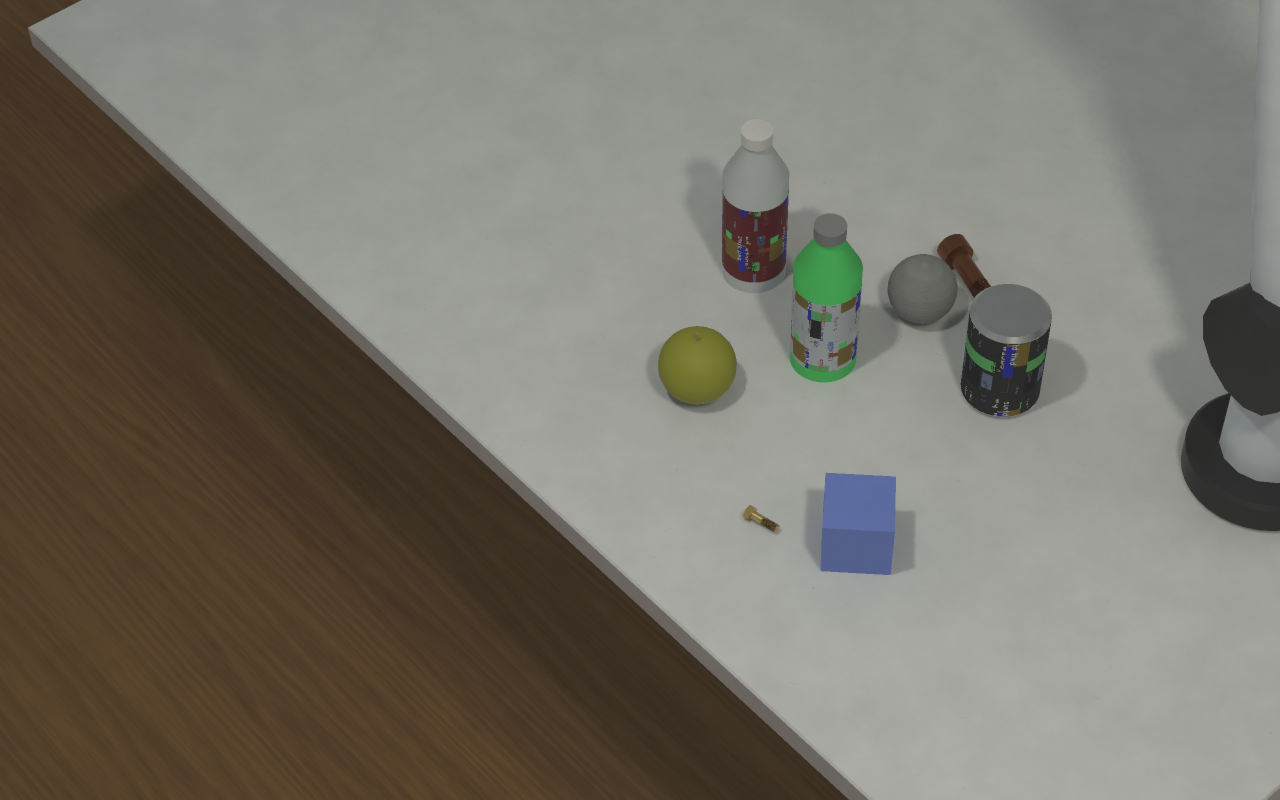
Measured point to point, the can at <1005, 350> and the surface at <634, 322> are thirty-seven centimetres apart.
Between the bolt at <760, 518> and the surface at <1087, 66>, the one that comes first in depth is the bolt at <760, 518>.
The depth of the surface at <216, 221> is three hundred thirty-four centimetres.
